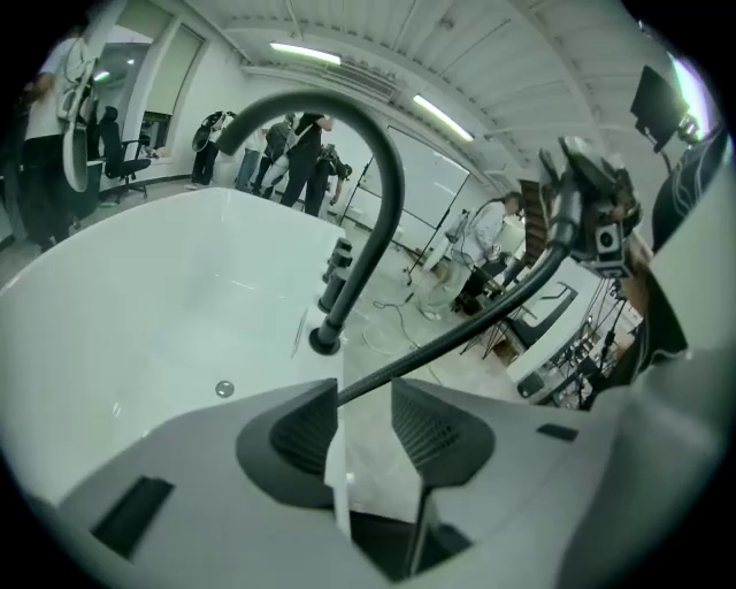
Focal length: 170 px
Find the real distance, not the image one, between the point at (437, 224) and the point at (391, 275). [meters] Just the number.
0.899
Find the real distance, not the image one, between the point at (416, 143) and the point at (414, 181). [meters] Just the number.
0.469
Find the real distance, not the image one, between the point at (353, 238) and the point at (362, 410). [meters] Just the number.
2.502
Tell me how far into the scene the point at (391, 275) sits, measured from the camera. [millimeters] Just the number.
2250
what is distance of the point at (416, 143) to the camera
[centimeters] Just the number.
162.3
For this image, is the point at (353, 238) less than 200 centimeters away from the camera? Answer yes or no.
no
